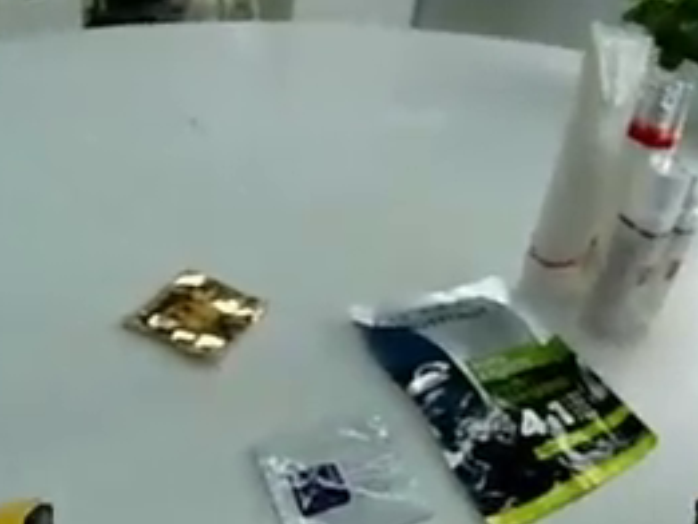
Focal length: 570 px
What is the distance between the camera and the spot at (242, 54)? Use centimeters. about 83.4 cm
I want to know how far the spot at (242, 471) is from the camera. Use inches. about 9.3 in
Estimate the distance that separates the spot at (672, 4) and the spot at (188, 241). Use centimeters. about 97.5 cm
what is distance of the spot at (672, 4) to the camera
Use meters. about 0.853 m
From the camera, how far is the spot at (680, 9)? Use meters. about 0.836 m
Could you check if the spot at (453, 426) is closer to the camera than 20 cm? no
